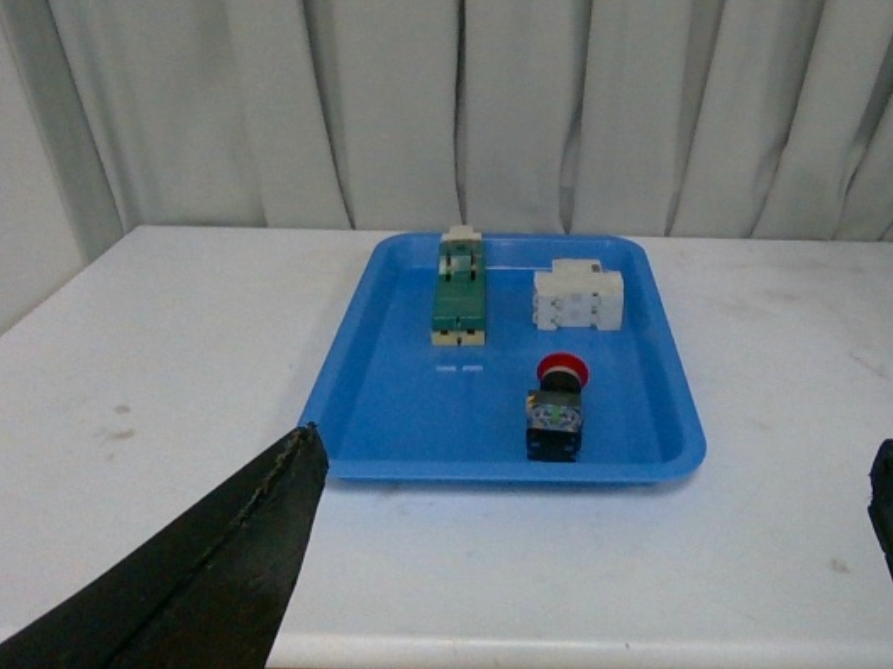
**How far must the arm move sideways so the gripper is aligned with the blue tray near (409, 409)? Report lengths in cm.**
left 9.4 cm

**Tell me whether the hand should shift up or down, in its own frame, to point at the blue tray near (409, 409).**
down

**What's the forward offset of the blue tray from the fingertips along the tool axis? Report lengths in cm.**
roughly 31.0 cm

